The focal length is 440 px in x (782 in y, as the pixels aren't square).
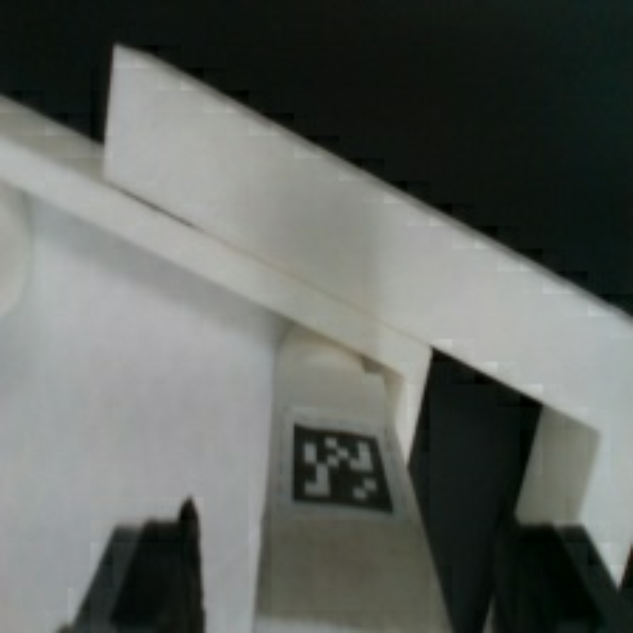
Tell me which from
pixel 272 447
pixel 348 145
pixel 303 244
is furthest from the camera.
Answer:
pixel 348 145

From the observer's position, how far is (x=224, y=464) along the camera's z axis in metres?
0.154

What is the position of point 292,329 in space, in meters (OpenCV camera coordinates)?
(-0.009, 0.003, 0.145)

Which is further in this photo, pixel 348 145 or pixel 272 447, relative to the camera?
pixel 348 145

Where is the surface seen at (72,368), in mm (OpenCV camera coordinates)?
(-82, 11, 147)

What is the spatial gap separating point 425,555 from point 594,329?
82 millimetres

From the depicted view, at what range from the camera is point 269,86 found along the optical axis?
0.142 meters

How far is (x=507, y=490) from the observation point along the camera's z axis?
168mm

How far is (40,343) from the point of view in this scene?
14.5 centimetres

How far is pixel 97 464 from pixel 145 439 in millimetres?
17

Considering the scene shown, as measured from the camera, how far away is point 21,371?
0.146 metres

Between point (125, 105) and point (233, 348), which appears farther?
point (233, 348)

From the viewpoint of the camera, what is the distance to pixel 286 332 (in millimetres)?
147

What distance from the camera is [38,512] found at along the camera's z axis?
0.504 feet

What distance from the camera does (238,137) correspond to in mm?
114

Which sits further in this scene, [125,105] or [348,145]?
[348,145]

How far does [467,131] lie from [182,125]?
0.090 meters

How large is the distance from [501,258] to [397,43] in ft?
0.166

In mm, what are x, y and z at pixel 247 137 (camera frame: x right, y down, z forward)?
(-19, -25, 115)

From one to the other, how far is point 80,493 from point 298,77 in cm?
10.8

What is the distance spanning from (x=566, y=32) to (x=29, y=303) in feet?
0.587

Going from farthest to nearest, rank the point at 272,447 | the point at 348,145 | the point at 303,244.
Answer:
the point at 348,145 > the point at 303,244 > the point at 272,447

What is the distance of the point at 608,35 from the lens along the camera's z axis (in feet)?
0.475
